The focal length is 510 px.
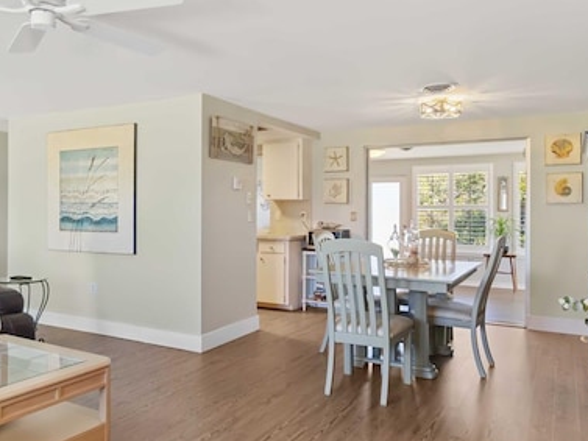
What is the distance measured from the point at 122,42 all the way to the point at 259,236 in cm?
400

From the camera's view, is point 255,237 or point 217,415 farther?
point 255,237

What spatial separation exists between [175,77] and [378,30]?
1599mm

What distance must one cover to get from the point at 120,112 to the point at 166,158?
0.71 m

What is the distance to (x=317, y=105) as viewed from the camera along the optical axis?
477cm

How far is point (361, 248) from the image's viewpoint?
321 cm

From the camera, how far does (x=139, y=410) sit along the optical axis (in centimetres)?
297

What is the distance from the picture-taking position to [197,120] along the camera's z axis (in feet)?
13.9

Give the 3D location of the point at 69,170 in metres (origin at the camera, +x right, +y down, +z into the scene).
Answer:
(-2.23, -0.49, 4.88)

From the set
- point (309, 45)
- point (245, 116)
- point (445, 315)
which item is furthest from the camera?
point (245, 116)

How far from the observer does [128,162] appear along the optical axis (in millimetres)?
4585

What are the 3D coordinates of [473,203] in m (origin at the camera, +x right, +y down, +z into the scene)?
(2.97, -0.29, 8.88)

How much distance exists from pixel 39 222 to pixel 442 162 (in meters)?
6.53

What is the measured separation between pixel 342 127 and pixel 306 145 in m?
0.56

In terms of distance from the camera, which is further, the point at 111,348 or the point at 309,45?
the point at 111,348

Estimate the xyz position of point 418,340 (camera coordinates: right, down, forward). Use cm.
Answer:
(90, 87, 383)

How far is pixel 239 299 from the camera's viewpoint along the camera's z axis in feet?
15.9

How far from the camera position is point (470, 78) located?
3.85 metres

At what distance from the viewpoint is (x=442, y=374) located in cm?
388

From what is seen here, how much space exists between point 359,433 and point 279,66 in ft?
7.63

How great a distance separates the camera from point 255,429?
2.81 m

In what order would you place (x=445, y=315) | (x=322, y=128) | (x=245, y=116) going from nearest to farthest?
(x=445, y=315)
(x=245, y=116)
(x=322, y=128)

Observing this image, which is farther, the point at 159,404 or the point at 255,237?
the point at 255,237
